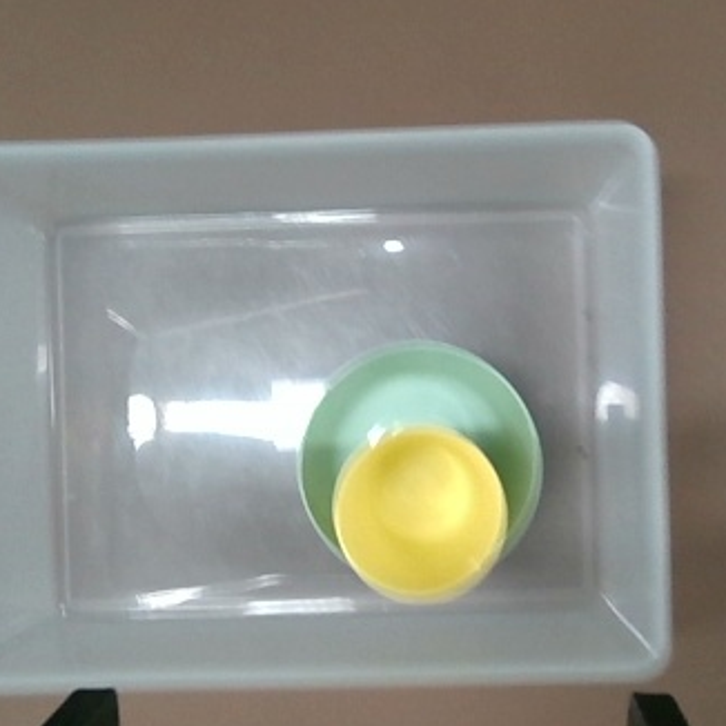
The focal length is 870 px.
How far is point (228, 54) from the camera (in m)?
0.477
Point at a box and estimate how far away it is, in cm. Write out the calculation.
Location: (299, 152)
Edges: (291, 136), (304, 686)
Span in pixels = √((304 - 291)² + (686 - 136)²) = 550 px
Actual span ≈ 24.3 cm
Depth = focal length · actual span / span in pixels = 870 · 24.3 / 550 = 38.4 cm
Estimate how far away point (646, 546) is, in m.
0.389
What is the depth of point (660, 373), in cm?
37.4
